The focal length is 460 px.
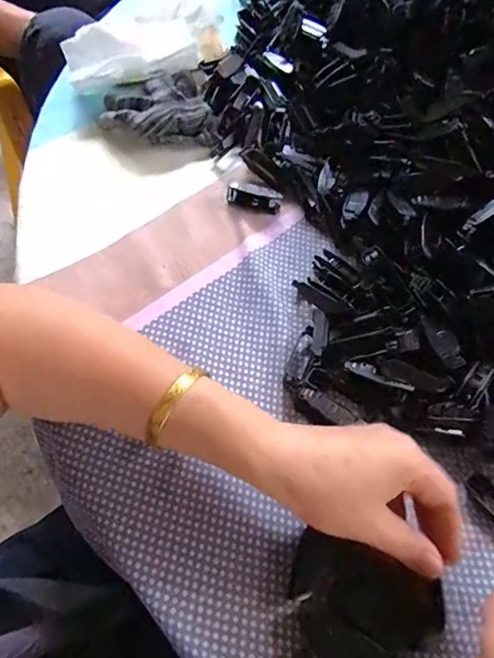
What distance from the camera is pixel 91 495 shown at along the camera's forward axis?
292mm

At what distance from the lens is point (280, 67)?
1.568 ft

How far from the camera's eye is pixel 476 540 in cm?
29.3

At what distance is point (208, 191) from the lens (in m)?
0.421

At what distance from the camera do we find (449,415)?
0.309 meters

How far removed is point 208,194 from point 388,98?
0.631ft

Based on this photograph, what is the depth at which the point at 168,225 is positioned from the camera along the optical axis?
1.311ft

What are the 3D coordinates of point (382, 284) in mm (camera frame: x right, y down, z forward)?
(102, -34, 344)

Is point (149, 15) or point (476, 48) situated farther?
point (149, 15)

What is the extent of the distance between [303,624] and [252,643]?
31 mm

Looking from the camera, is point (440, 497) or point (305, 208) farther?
point (305, 208)

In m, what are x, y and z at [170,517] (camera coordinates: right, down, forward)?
(-0.048, 0.118, 0.287)

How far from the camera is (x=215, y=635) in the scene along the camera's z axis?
25.9 centimetres

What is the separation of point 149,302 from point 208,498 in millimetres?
153

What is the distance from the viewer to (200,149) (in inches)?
17.49

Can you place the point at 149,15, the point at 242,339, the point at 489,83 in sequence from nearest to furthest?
the point at 242,339 < the point at 489,83 < the point at 149,15

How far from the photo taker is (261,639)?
0.853ft

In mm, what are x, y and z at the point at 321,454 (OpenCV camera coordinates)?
(38, 63, 231)

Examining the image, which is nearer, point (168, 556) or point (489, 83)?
point (168, 556)

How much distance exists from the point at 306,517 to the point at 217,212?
0.899 ft

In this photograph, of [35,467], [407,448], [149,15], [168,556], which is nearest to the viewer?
[407,448]

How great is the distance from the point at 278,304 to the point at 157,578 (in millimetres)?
207

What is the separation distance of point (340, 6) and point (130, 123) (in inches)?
10.05
